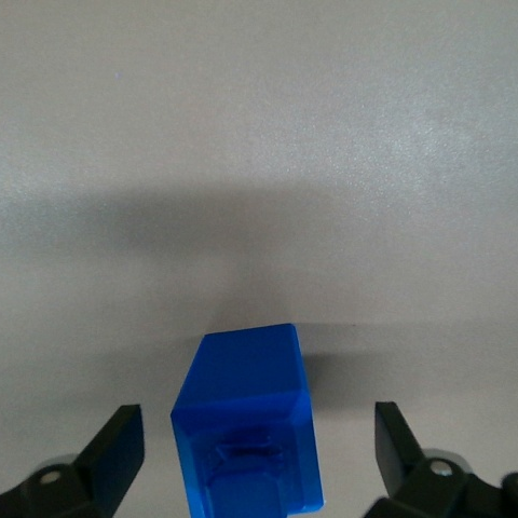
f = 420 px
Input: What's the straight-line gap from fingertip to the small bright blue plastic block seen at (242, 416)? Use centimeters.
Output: 1.9 cm
